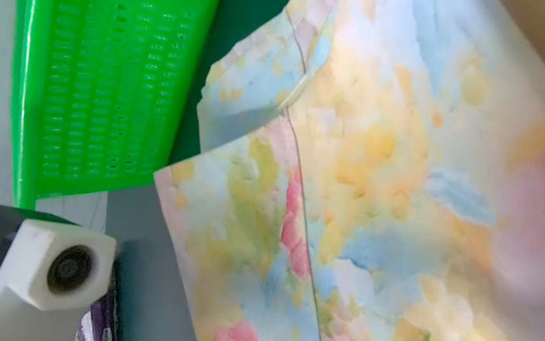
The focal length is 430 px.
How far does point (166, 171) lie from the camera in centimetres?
23.8

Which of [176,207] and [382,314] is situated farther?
[176,207]

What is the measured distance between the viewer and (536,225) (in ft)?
0.282

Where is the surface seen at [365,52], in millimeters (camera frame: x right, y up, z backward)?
(29, 33, -130)

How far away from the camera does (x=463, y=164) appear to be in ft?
0.342

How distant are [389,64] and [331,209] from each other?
48 millimetres

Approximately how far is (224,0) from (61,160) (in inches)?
5.81

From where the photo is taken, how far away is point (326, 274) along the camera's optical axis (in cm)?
14.6

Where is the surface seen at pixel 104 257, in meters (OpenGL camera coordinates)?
(-0.074, -0.038, -0.208)

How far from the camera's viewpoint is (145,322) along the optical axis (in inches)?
15.73

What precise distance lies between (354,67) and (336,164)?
0.030 m

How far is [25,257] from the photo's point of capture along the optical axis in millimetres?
191

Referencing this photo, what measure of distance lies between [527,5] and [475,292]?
66 millimetres

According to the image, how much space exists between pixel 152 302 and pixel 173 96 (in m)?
0.167

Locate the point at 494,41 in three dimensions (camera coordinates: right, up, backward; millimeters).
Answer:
(52, 28, -95)

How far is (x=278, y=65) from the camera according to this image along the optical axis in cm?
19.4

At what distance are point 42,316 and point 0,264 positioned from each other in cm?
2.7

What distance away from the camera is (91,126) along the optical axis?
315 millimetres

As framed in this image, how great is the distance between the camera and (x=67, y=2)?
25.7cm

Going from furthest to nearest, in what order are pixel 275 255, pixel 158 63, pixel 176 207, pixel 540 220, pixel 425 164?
pixel 158 63 → pixel 176 207 → pixel 275 255 → pixel 425 164 → pixel 540 220

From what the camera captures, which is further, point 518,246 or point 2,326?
point 2,326

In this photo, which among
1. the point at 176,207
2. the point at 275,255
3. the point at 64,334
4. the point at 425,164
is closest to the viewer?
the point at 425,164
